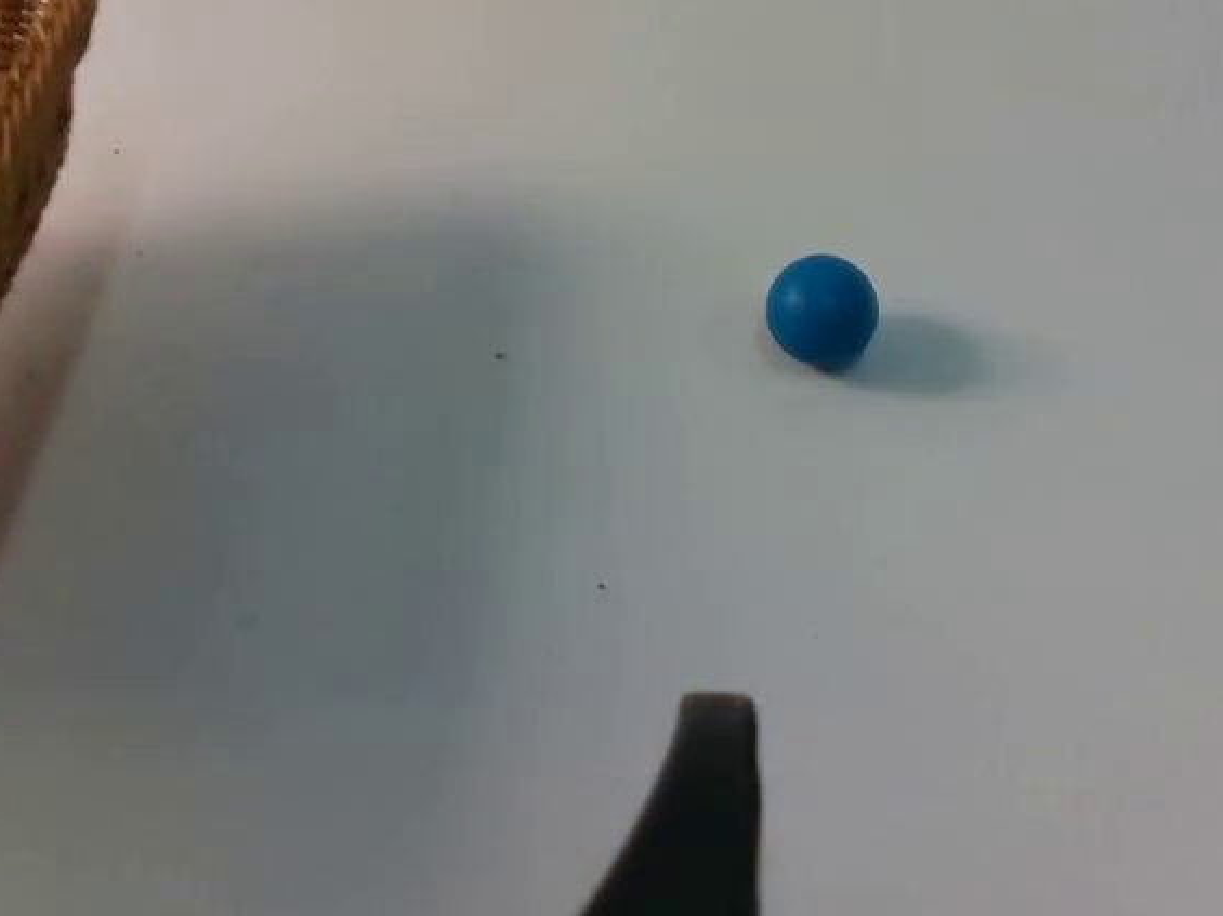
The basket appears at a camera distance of 44 cm.
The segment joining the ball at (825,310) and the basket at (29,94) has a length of 28 cm.
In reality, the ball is 4 cm wide.
